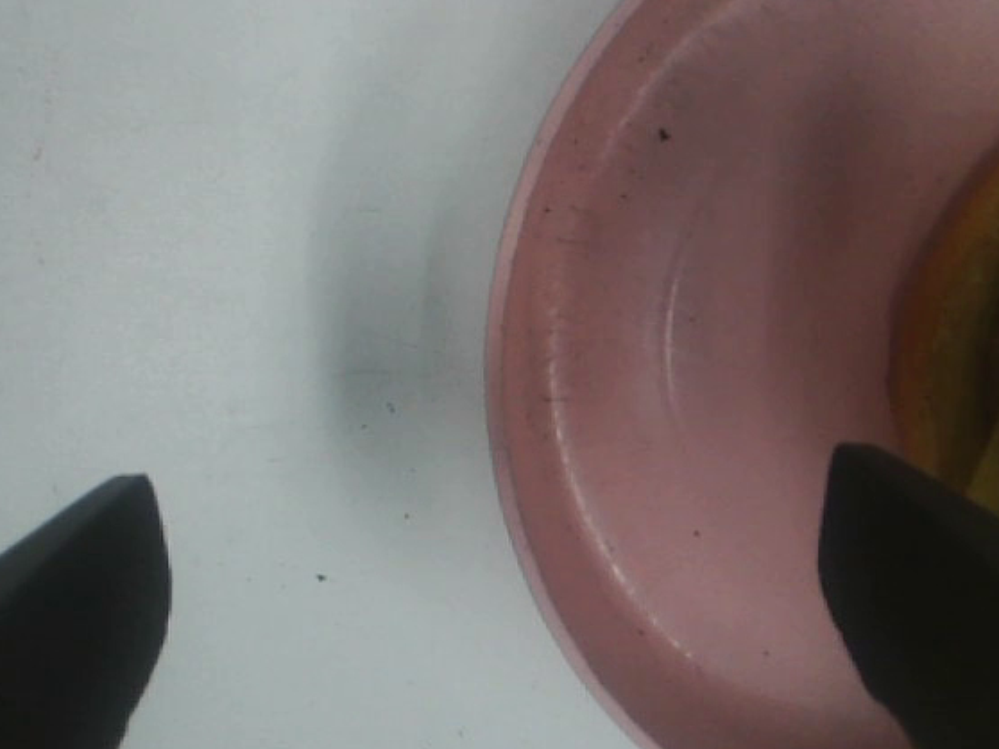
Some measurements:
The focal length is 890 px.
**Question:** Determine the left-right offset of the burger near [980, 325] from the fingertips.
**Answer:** Approximately 4.1 inches right.

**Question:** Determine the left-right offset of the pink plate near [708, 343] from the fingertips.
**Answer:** Approximately 2.0 inches right.

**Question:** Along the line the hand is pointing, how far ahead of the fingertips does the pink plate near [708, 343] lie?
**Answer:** 2.8 inches more.

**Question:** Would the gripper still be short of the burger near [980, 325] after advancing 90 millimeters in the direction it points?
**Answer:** No

